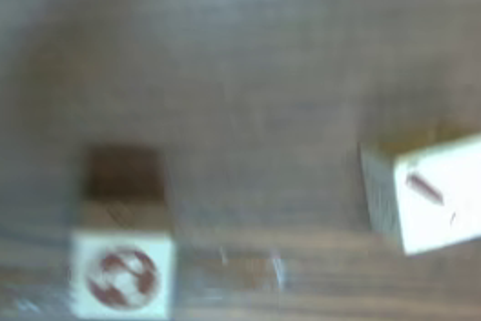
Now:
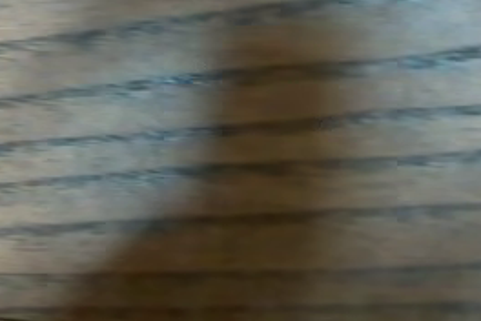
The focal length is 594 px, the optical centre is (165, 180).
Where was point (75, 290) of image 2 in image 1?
[95, 186]
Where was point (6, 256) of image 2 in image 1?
[60, 170]
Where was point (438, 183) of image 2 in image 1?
[255, 133]
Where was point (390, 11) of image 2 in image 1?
[237, 62]
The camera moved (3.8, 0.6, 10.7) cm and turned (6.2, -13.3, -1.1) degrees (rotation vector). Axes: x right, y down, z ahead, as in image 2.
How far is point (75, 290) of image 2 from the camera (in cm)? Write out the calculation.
Match in image 1: (95, 186)
Lens distortion: small
Without the rotation = (95, 186) rotated by (-6.2, 13.3, 1.1) degrees = (233, 251)
Disparity in x = 233 - 75 = 158 px
Pixels from centre = 233 - 165 = 68 px
Depth = (focal length · move right - pixels from centre · move ahead) / disparity = (594 · 3.8 - 68 · 10.7) / 158 = (2257.2 - 727.6) / 158 = 1529.6 / 158 = 9.7 cm
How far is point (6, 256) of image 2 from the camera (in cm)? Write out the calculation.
Match in image 1: (60, 170)
Lens distortion: small
Without the rotation = (60, 170) rotated by (-6.2, 13.3, 1.1) degrees = (199, 234)
Disparity in x = 199 - 6 = 193 px
Pixels from centre = 199 - 165 = 34 px
Depth = (focal length · move right - pixels from centre · move ahead) / disparity = (594 · 3.8 - 34 · 10.7) / 193 = (2257.2 - 363.8) / 193 = 1893.4 / 193 = 9.8 cm
